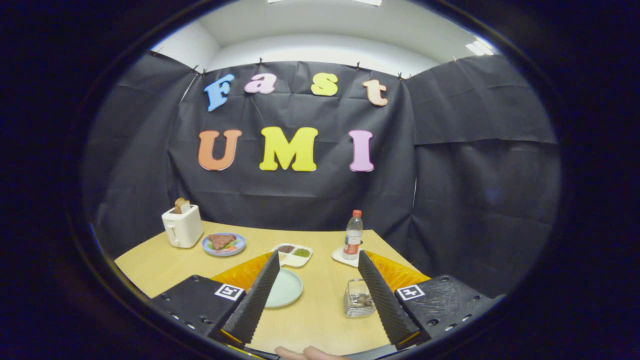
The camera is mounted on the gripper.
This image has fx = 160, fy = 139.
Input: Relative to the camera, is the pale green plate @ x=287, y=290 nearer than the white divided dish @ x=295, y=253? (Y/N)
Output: Y
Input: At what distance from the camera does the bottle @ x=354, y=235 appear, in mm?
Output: 544 mm
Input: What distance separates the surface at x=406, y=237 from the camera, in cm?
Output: 104.1 cm
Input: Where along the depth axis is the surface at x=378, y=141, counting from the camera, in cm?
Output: 102.0 cm
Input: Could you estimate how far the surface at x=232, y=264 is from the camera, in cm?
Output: 43.2 cm
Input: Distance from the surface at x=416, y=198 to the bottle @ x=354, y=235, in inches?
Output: 28.2 in
